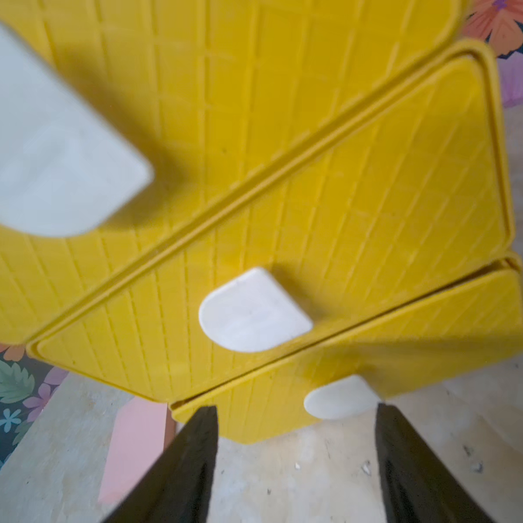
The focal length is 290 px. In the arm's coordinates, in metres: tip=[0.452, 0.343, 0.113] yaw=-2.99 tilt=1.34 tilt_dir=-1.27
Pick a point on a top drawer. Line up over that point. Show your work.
Top drawer: pixel (217, 80)
Going straight down, the gripper lands at: (392, 488)
Gap right in the image ≈ 0.033 m (measured in the arm's xy plane; from this camera angle, the point appears left of the landing spot)
Gap up in the image ≈ 0.034 m
Image right, in the arm's axes = (cos(yaw), sin(yaw)) = (cos(-2.99), sin(-2.99)) = (-0.989, -0.151)
Image up, in the arm's axes = (-sin(yaw), cos(yaw)) = (0.151, -0.989)
Move = gap right × image right + gap up × image up = 0.033 × (-0.989, -0.151) + 0.034 × (0.151, -0.989) = (-0.028, -0.039) m
Goal = tip + move = (0.452, 0.343) + (-0.028, -0.039) = (0.424, 0.304) m
Length of the move = √((-0.028)² + (-0.039)²) = 0.048 m
Already lined up (within 0.02 m)? 0.048 ≥ 0.02, so no
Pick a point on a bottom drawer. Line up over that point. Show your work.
Bottom drawer: pixel (461, 327)
Going straight down, the gripper lands at: (392, 488)
Gap right in the image ≈ 0.059 m
Gap up in the image ≈ 0.038 m
Image right, in the arm's axes = (cos(yaw), sin(yaw)) = (cos(-2.99), sin(-2.99)) = (-0.989, -0.151)
Image up, in the arm's axes = (-sin(yaw), cos(yaw)) = (0.151, -0.989)
Move = gap right × image right + gap up × image up = 0.059 × (-0.989, -0.151) + 0.038 × (0.151, -0.989) = (-0.053, -0.046) m
Goal = tip + move = (0.452, 0.343) + (-0.053, -0.046) = (0.399, 0.297) m
Length of the move = √((-0.053)² + (-0.046)²) = 0.070 m
Already lined up (within 0.02 m)? 0.070 ≥ 0.02, so no
